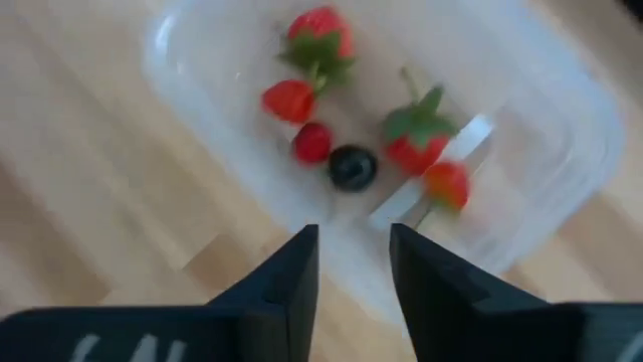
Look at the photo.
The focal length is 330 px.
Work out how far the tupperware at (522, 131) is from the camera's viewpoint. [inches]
About 7.0 inches.
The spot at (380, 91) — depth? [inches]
About 7.2 inches.
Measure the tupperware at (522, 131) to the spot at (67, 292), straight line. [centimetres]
About 29.2 centimetres.
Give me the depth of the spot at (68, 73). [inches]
About 7.9 inches.
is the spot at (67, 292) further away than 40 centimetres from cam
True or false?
False.
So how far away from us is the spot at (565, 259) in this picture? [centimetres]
About 17.8 centimetres.
